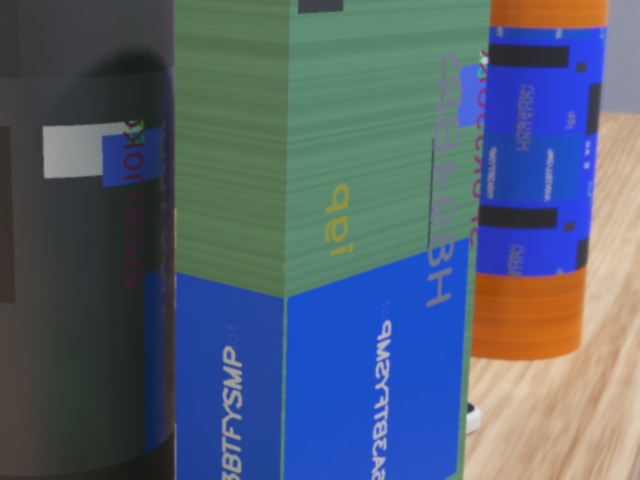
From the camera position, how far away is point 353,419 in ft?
1.153

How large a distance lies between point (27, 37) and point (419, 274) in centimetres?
12.7

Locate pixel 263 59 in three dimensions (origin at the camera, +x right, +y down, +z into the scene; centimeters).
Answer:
(-1.4, -4.4, 30.8)

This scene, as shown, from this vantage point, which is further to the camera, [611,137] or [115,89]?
[611,137]

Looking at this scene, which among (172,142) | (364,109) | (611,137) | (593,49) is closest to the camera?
(364,109)

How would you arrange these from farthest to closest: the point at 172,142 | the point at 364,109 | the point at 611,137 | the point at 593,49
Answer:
the point at 611,137, the point at 593,49, the point at 172,142, the point at 364,109

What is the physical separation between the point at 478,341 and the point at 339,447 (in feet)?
0.796

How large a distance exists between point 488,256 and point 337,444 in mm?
239

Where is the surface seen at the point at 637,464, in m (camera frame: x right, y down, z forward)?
(0.125, 0.089, 0.503)

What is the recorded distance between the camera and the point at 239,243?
32.3cm

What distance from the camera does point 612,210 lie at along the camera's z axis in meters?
0.902

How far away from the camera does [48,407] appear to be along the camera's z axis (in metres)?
0.348

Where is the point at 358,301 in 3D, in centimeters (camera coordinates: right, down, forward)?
(1.0, 1.7, 34.4)

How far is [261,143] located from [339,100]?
2.4 centimetres

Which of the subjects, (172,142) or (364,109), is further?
(172,142)

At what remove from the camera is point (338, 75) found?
0.320 metres

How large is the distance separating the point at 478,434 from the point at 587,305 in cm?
19.7

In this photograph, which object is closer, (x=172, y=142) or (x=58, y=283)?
(x=58, y=283)

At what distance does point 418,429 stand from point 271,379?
0.241ft

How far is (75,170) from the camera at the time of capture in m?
0.335

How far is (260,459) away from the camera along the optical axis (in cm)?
33.2

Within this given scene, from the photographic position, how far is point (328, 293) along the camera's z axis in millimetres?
332

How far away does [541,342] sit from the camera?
580 mm
